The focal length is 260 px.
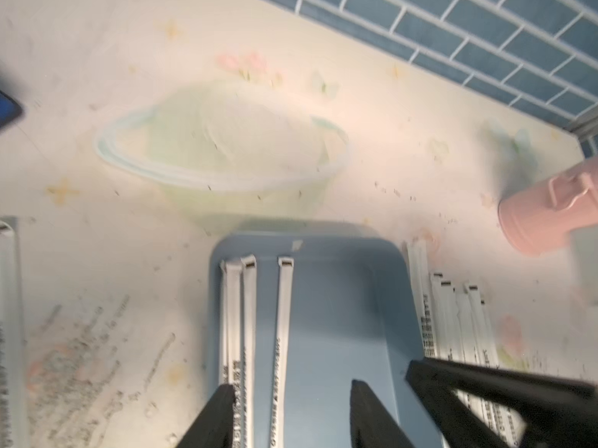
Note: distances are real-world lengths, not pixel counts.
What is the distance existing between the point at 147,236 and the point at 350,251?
0.627 feet

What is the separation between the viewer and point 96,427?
0.553 ft

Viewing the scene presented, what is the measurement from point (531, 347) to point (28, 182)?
22.14 inches

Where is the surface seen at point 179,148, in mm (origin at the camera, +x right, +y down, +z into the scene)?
(-121, -71, 261)

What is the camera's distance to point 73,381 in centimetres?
17.3

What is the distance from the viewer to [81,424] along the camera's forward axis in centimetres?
16.6

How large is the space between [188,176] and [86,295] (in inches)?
4.97

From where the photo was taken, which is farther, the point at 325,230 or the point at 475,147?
the point at 475,147

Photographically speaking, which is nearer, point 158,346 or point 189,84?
point 158,346

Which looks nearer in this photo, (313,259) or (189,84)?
(313,259)

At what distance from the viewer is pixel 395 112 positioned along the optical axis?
399 mm

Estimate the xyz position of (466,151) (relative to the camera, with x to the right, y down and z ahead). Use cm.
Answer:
(26.7, -10.7, 42.7)

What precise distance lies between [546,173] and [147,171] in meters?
0.646

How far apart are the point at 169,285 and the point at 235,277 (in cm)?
5.5

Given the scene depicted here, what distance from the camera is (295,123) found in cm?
32.3

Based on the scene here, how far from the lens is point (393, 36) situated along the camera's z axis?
1.481 ft

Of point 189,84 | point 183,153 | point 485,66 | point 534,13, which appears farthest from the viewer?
point 485,66

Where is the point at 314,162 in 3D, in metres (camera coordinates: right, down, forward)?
(0.018, -0.068, 0.313)

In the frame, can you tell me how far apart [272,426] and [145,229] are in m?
0.190

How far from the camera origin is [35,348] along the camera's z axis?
0.172 m

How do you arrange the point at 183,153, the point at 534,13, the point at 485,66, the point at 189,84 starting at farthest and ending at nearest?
1. the point at 485,66
2. the point at 534,13
3. the point at 189,84
4. the point at 183,153

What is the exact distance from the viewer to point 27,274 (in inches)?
7.29

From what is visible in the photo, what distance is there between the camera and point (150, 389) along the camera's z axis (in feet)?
0.610
